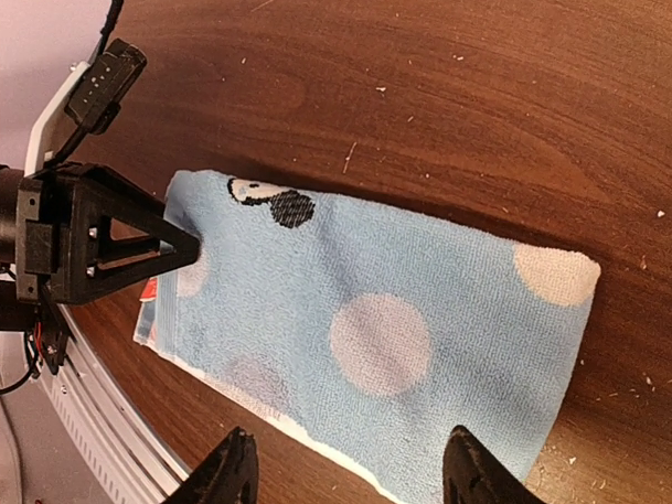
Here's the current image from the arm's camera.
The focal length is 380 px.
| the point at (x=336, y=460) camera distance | 0.169 m |
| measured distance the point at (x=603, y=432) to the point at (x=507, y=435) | 0.049 m |
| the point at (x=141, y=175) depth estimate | 0.291 m |
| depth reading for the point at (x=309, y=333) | 0.179 m |
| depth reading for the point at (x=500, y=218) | 0.161 m |
